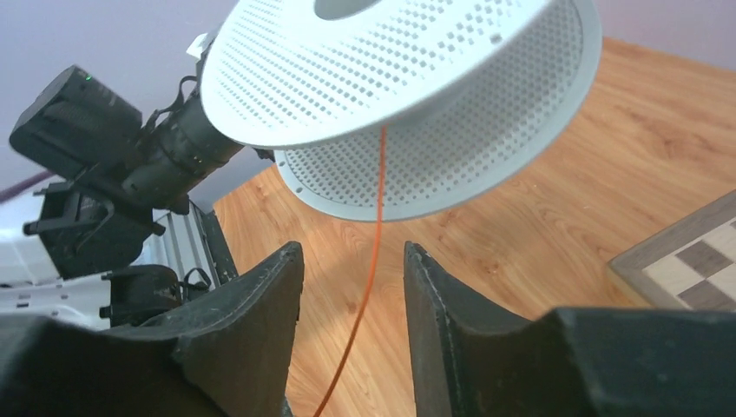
Input: The chessboard at pixel (x=675, y=269) doesn't move. Which way, right or left, does the white spool need to travel in the image to reach it?
1: left 2: right
Output: 2
Input: What is the depth of the chessboard at pixel (x=675, y=269) relative to the white spool, as seen from the camera: farther or closer?
1: closer 2: farther
Output: 2
Input: In this photo, would you say the white spool is down or up from the chessboard at pixel (x=675, y=269)?
1: down 2: up
Output: 2
